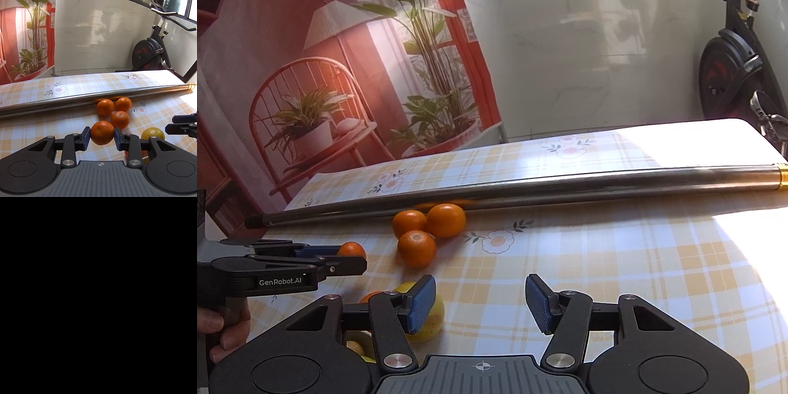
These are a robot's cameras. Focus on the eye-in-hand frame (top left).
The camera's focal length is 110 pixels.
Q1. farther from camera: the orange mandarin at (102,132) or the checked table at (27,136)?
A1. the checked table

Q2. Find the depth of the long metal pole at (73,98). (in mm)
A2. 245 mm

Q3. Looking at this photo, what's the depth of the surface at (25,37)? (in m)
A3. 0.599 m

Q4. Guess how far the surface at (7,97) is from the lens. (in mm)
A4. 253 mm

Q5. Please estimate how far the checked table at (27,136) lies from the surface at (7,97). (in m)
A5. 0.165 m

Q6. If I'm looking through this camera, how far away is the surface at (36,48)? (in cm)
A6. 74.3 cm

